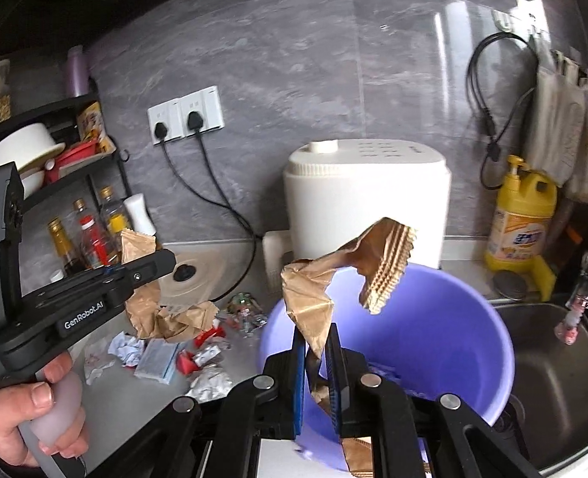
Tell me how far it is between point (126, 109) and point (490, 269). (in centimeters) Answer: 88.1 cm.
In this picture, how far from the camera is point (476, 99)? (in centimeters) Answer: 34.0 cm.
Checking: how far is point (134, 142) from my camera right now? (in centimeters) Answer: 50.3 cm.
